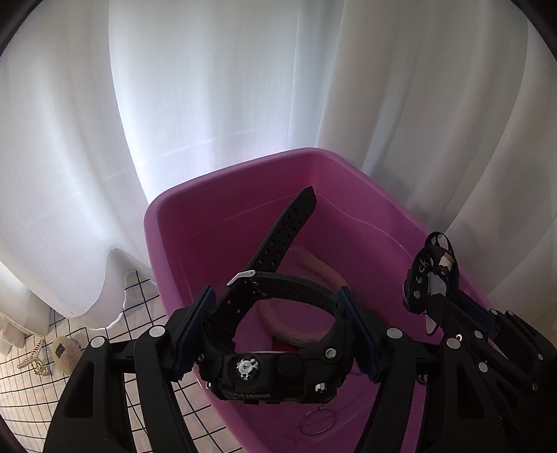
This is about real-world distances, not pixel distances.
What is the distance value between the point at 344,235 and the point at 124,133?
299 millimetres

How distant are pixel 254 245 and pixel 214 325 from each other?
0.757 feet

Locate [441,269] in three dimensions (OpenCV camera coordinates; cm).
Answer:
(10.8, 2.8, 11.3)

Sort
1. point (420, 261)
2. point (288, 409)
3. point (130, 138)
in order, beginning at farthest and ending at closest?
1. point (288, 409)
2. point (130, 138)
3. point (420, 261)

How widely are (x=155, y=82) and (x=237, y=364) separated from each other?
25.1cm

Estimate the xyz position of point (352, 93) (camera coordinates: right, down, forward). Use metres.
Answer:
(0.087, -0.157, 0.214)

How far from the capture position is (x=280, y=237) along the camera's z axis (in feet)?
0.422

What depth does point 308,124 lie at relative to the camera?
0.967ft

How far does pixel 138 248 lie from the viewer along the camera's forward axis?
9.53 inches

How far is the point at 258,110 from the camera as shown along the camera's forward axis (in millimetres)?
238

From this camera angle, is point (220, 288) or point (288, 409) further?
point (220, 288)

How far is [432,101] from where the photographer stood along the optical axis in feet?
0.691

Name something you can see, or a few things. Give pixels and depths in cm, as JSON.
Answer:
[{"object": "pink tub", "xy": [158, 221], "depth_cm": 18.2}, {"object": "chunky black digital watch", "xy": [272, 372], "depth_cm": 5.7}]

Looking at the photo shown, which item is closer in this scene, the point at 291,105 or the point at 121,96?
the point at 121,96

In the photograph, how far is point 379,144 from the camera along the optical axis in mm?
295

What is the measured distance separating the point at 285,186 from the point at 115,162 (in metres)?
0.207

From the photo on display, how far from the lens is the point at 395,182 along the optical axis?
1.087ft

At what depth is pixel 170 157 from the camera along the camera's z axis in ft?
0.789
